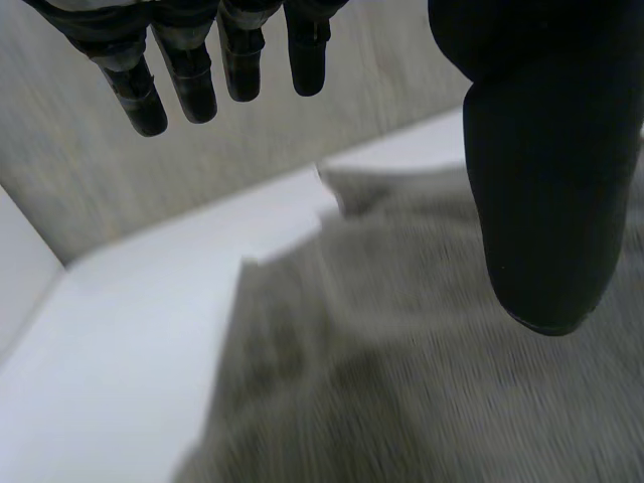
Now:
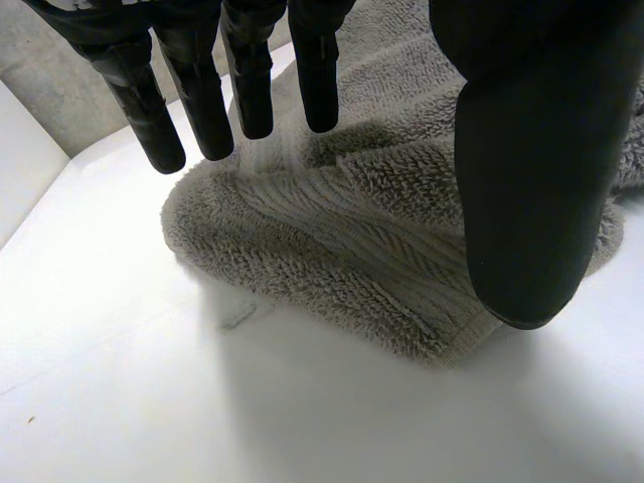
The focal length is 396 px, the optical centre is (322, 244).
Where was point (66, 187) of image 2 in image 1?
[57, 319]
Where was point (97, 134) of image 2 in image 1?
[95, 242]
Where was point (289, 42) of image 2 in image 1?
[296, 168]
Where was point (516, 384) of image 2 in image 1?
out of view
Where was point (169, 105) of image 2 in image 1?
[172, 220]
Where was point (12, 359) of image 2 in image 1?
out of view
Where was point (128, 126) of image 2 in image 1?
[128, 238]
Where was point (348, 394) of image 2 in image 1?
out of view
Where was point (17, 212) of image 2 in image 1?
[0, 350]
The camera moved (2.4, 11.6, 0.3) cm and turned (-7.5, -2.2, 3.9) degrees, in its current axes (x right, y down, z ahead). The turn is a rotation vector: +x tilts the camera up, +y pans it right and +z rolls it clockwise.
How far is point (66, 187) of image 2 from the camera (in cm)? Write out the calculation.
Same point in image 1: (57, 319)
Lens distortion: small
Corrected for the turn = (57, 319) rotated by (7.5, 2.2, -3.9) degrees = (87, 282)
Disparity in y = 282 - 187 = 95 px
Pixels from centre = 282 - 244 = 38 px
Depth = (focal length * move down - pixels from centre * move ahead) / disparity = (396 * 11.6 - 38 * 0.3) / 95 = (4593.6 - 11.4) / 95 = 4582.2 / 95 = 48.2 cm
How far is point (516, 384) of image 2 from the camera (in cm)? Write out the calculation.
Same point in image 1: out of view, so can't triangulate
Estimated depth: about 10.2 cm
